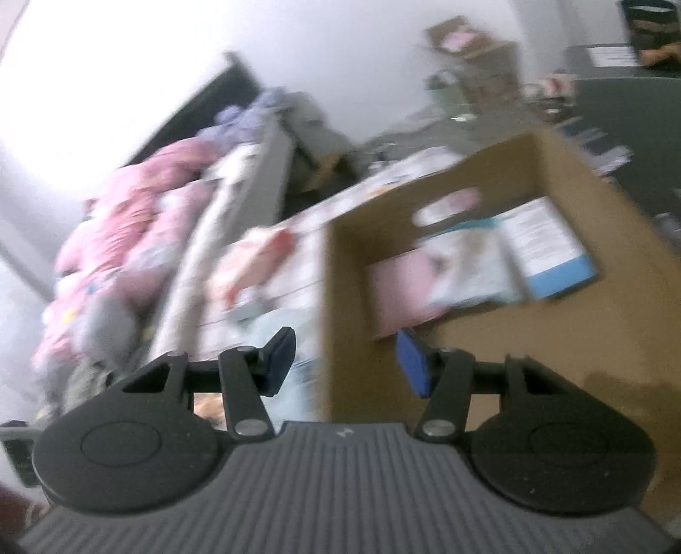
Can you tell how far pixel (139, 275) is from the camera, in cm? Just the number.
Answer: 65.3
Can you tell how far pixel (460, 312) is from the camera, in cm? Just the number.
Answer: 29.0
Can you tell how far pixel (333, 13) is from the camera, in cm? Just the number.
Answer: 128.8
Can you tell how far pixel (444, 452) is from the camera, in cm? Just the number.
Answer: 5.1
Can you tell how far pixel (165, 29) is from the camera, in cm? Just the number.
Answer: 126.3
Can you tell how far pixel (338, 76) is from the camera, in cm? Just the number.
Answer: 154.6
